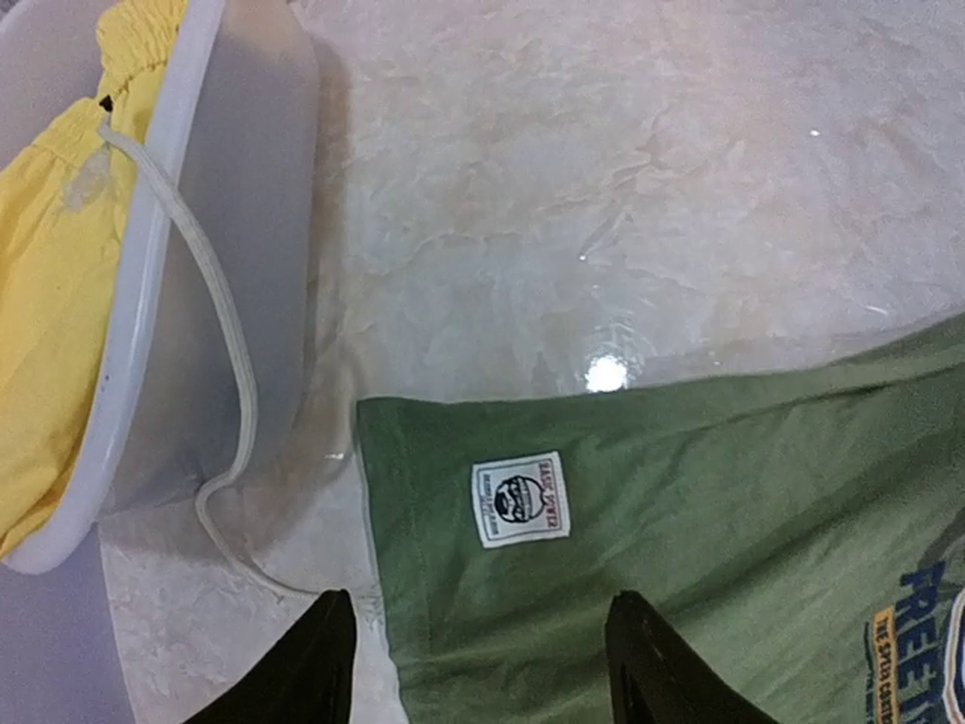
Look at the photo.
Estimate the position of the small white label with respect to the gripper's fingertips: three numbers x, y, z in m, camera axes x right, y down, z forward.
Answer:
(0.019, 0.017, 0.135)
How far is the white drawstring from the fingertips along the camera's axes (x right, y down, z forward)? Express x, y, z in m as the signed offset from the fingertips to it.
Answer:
(-0.085, -0.097, 0.022)
